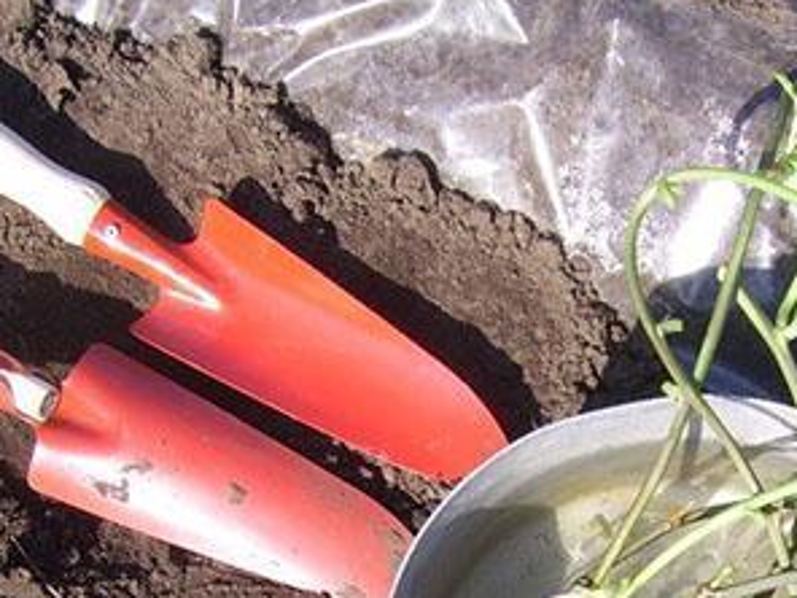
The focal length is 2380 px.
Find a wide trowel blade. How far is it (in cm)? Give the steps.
Pixel: (208, 483)
Edge pixels: (55, 413), (394, 569)
Size in pixels = √((394 - 55)² + (569 - 413)²) = 373 px
True size ≈ 14.6 cm
Depth = focal length × true size / size in pixels = 2380 × 14.6 / 373 = 93.2 cm
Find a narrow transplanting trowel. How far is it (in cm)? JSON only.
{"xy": [197, 278], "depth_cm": 94.8}
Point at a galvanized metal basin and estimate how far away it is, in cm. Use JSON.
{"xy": [537, 561], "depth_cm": 91.8}
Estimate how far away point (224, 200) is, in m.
0.980
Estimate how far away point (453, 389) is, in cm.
94.6
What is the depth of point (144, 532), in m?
0.941
